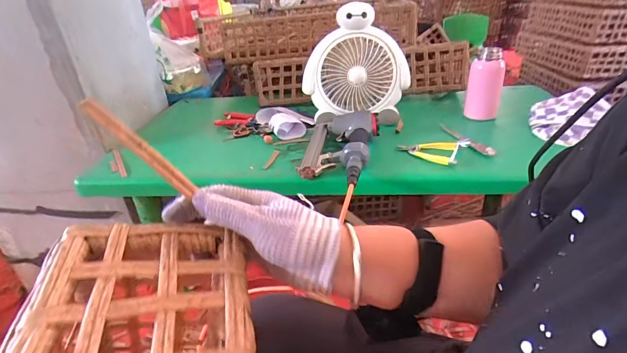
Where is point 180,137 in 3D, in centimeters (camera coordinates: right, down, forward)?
(-34.3, -10.1, 91.8)

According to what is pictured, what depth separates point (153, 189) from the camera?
30.32 inches

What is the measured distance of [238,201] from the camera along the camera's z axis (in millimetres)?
287

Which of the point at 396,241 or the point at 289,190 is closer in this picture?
the point at 396,241

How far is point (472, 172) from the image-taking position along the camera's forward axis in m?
0.688

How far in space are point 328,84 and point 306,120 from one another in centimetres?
10.9

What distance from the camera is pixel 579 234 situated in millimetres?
203

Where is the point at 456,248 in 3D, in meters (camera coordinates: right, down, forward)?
(0.121, 0.062, 0.302)

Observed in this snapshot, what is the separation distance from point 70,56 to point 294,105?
1.822 ft

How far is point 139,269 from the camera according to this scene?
0.247m

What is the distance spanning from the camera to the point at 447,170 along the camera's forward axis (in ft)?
2.281

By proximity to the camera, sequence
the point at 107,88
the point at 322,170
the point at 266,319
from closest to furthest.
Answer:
1. the point at 266,319
2. the point at 322,170
3. the point at 107,88

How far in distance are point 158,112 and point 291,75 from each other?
46.0cm

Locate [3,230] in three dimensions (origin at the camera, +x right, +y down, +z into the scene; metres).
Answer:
(-0.929, 0.162, 1.065)

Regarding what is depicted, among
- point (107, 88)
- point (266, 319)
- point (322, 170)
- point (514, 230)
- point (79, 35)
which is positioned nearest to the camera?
point (514, 230)

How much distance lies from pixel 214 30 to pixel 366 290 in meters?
1.247

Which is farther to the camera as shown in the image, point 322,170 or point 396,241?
point 322,170

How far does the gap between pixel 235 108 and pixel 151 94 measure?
0.929 feet

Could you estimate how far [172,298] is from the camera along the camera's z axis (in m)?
0.237

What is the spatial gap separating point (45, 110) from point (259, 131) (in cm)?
50.4

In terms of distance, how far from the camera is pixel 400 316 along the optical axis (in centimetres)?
30.2

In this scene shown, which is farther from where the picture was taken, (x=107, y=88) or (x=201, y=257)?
(x=107, y=88)

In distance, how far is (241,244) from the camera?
29.0cm
